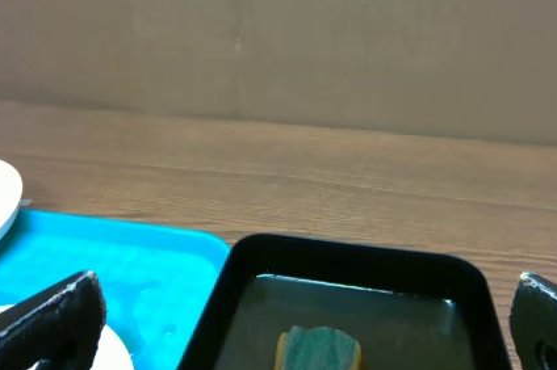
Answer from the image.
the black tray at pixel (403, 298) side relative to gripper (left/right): right
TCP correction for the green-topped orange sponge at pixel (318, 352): right by 0.8 cm; down by 15.2 cm
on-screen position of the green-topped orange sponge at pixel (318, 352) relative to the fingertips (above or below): below
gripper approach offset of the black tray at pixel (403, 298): 17.9 cm
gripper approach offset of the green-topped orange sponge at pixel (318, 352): 10.7 cm
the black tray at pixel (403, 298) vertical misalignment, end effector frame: down by 18.0 cm
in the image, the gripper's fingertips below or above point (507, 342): above
